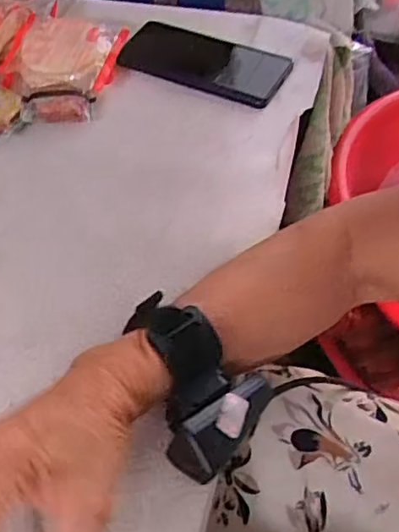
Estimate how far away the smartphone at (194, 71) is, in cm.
61.2
